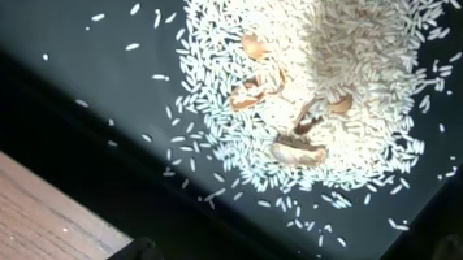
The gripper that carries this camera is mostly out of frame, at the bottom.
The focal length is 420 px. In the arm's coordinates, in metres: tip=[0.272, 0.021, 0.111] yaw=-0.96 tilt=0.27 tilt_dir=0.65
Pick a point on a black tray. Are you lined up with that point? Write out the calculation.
Black tray: at (12, 107)
Where the gripper would land: (295, 136)
Offset right in the picture ~ -0.136 m
Offset up in the picture ~ 0.013 m
Picture right, in the arm's axes = (cos(yaw), sin(yaw)) = (cos(-0.96), sin(-0.96)) = (0.574, -0.819)
Picture up, in the arm's axes = (-sin(yaw), cos(yaw)) = (0.819, 0.574)
Move = offset right * picture right + offset up * picture up = -0.136 * (0.574, -0.819) + 0.013 * (0.819, 0.574) = (-0.067, 0.119) m
New position = tip + move = (0.272, 0.021) + (-0.067, 0.119) = (0.205, 0.140) m
Length of the move = sqrt((-0.067)**2 + 0.119**2) = 0.137 m
Lined up (within 0.02 m)? 0.137 >= 0.02, so no
